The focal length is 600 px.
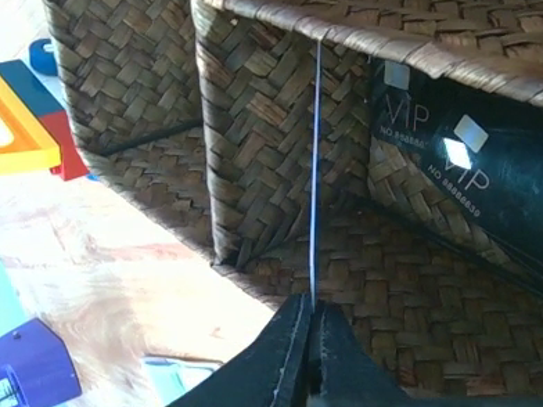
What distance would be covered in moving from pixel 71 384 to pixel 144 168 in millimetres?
626

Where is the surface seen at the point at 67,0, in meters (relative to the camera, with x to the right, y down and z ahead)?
(-0.081, -0.081, 0.253)

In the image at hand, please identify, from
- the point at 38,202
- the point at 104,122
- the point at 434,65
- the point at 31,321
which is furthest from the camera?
the point at 31,321

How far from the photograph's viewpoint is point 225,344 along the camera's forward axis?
1.386ft

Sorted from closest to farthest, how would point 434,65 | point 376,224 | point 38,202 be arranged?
point 434,65, point 376,224, point 38,202

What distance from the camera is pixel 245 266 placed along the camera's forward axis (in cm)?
21.5

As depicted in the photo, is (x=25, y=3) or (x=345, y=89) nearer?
(x=345, y=89)

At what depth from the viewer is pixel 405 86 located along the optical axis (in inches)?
8.05

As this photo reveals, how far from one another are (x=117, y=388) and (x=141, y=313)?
20.3 centimetres

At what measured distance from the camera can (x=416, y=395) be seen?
0.515ft

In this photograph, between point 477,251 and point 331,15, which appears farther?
point 477,251

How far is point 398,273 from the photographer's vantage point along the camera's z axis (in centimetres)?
21.0

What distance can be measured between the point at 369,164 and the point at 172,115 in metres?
0.109

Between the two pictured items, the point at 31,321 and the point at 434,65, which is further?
the point at 31,321

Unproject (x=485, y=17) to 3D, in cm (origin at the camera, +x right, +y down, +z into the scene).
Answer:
(5.2, -4.5, 14.2)

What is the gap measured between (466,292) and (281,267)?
0.066 m

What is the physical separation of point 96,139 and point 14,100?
162mm

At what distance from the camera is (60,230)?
24.62 inches

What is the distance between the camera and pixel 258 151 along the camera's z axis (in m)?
0.204

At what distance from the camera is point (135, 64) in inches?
11.15

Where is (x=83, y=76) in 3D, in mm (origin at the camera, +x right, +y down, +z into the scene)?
(-79, -54, 269)

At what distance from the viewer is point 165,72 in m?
0.295

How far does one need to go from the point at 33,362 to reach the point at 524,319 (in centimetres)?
72.4
